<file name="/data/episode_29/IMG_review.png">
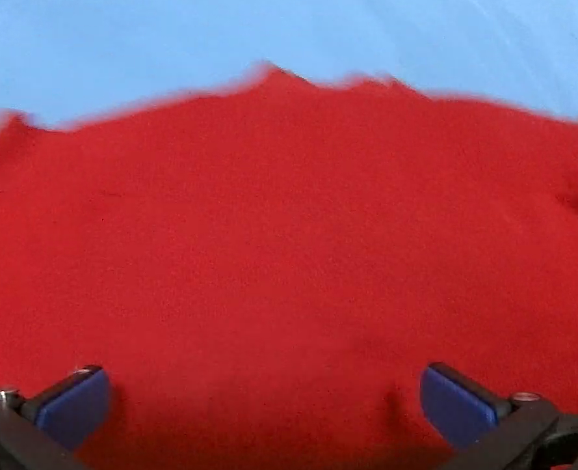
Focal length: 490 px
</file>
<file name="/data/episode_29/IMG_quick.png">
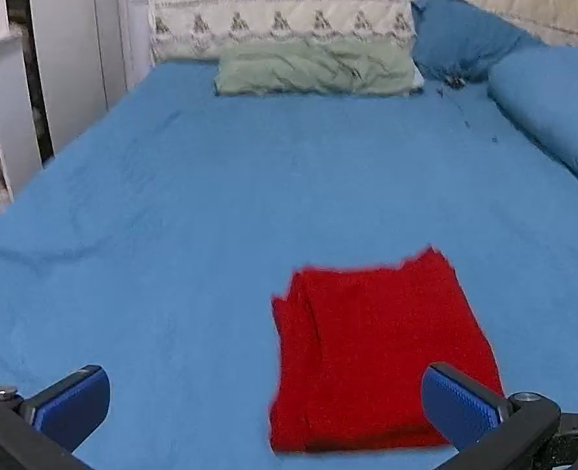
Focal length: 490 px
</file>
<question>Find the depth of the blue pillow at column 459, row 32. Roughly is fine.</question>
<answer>The distance from the camera to the blue pillow at column 459, row 32 is 1538 mm.</answer>
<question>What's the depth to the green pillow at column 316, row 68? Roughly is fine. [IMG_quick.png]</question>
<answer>The z-distance from the camera to the green pillow at column 316, row 68 is 1419 mm.</answer>
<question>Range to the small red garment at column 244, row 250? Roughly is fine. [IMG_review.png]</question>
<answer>From the lens, the small red garment at column 244, row 250 is about 205 mm away.</answer>
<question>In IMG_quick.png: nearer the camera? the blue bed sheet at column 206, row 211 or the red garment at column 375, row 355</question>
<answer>Of the blue bed sheet at column 206, row 211 and the red garment at column 375, row 355, the lower depth value goes to the red garment.</answer>
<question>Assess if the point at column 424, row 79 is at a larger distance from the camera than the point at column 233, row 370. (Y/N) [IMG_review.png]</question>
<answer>Y</answer>
